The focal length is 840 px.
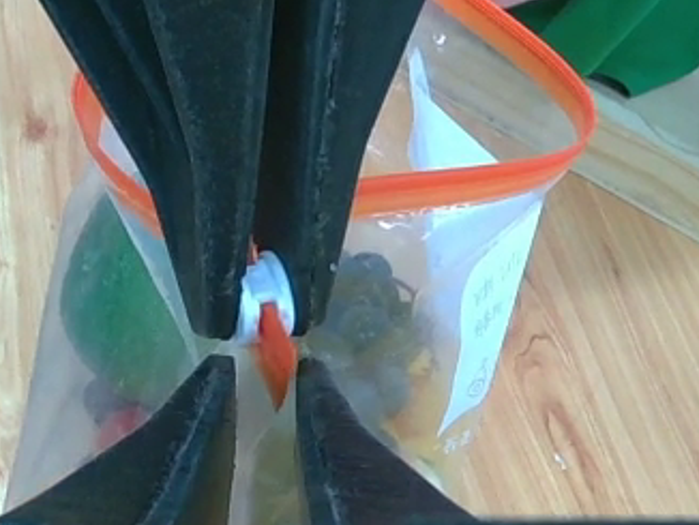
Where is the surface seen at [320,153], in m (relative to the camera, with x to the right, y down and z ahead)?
(-0.004, -0.016, 0.120)

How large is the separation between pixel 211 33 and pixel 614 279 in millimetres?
455

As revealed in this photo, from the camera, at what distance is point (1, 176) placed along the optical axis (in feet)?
1.371

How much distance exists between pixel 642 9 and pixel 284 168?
0.350 m

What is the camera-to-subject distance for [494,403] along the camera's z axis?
448mm

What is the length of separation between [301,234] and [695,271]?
470 mm

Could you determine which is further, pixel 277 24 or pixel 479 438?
pixel 479 438

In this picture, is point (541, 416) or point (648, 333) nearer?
point (541, 416)

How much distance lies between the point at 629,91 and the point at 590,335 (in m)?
0.190

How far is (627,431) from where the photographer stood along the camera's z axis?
1.536 feet

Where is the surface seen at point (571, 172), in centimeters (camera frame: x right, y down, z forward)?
(14.2, -5.8, 54.6)

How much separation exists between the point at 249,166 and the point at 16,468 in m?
0.275

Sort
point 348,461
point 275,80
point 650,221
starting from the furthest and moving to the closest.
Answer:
1. point 650,221
2. point 275,80
3. point 348,461

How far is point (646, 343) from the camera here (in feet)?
1.644

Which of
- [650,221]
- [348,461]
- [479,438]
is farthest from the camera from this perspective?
[650,221]

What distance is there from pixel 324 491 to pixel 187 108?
51 millimetres

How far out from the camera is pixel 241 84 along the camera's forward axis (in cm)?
10.7

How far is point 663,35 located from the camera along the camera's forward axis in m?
0.562

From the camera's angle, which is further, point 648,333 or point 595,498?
point 648,333

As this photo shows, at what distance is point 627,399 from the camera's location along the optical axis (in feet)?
1.569

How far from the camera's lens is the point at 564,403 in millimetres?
463

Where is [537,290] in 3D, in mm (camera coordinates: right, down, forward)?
(109, 16, 494)

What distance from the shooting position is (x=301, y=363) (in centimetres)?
14.1
